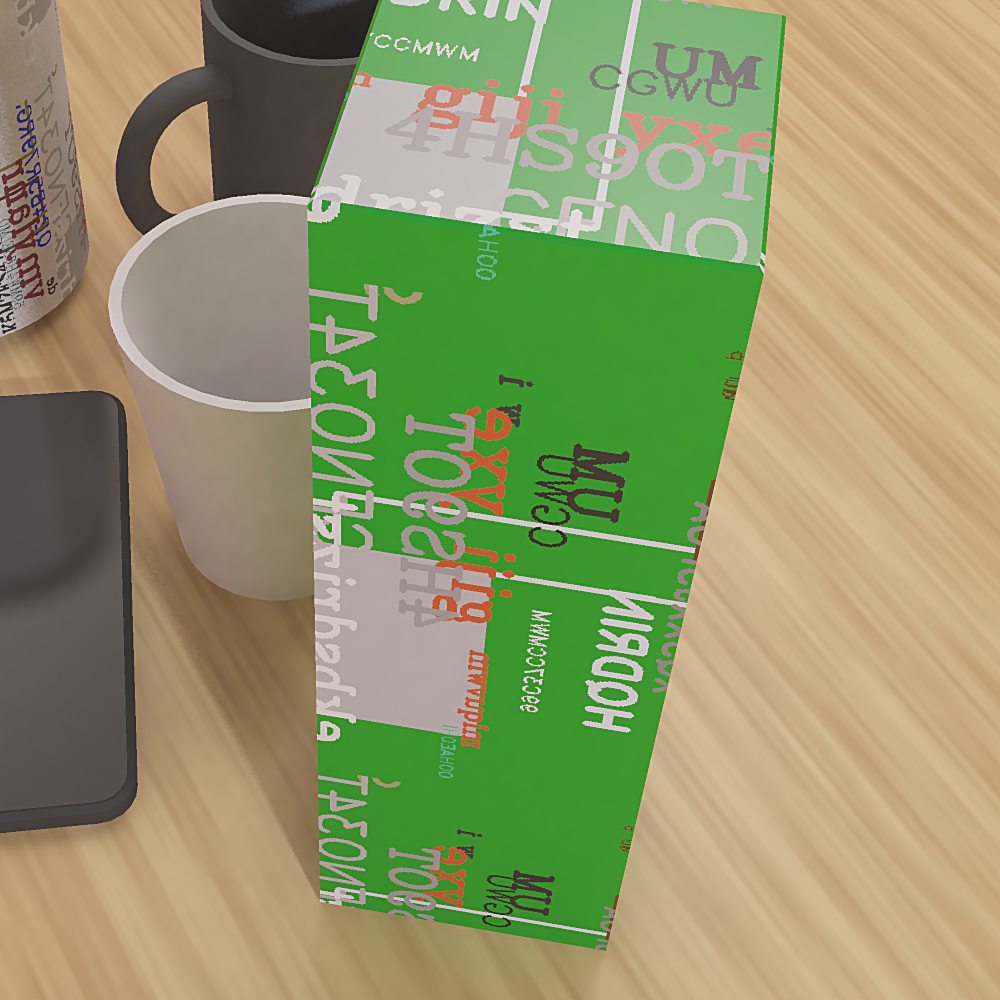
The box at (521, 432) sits 30.4 cm from the camera.
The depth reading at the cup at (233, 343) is 49.6 cm.
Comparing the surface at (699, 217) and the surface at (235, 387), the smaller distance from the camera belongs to the surface at (699, 217).
